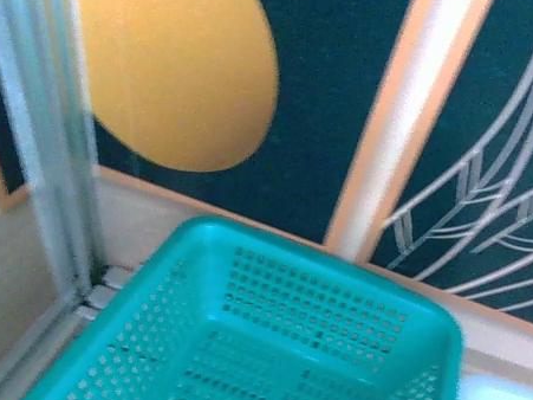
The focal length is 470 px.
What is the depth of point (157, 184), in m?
0.417
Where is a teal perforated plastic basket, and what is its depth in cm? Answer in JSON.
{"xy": [246, 333], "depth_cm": 46.5}
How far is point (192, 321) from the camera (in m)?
0.441
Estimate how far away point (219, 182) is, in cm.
40.1
